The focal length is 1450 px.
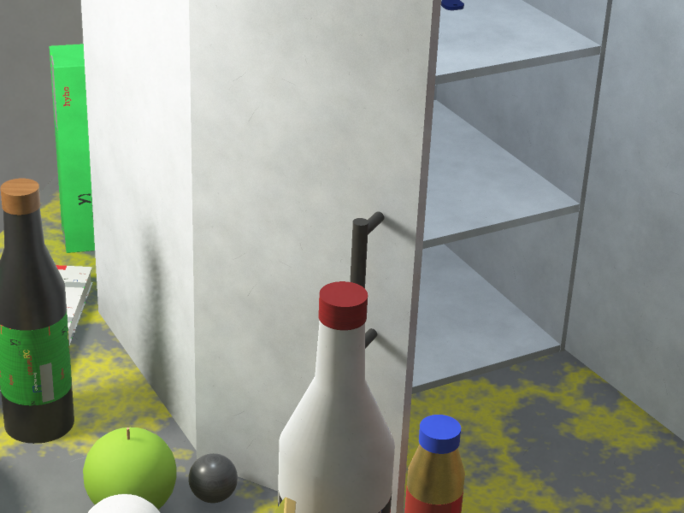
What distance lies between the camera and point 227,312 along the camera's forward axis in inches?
44.50

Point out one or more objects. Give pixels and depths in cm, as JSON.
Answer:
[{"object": "bottle", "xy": [32, 325], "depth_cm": 117.9}, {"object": "ball", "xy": [213, 478], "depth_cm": 115.7}]

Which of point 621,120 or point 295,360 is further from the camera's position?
point 621,120

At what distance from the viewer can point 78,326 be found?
1.399 m

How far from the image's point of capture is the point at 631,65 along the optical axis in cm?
121.3

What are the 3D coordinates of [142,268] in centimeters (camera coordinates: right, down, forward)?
(-17.4, 1.0, 126.6)

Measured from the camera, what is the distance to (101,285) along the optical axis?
4.570ft

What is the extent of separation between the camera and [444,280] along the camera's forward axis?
1482mm

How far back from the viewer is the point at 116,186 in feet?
4.208

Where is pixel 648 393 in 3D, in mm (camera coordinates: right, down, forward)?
(274, 123, 1297)

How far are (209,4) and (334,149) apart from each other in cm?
13.3

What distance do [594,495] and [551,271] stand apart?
0.819 ft

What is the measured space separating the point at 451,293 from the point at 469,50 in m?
0.324

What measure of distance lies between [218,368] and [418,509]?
0.204 m

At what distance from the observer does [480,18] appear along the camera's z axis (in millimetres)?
1280

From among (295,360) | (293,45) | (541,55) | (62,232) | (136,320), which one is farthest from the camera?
(62,232)

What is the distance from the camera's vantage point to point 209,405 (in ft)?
3.886

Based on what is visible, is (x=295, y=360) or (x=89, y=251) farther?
(x=89, y=251)
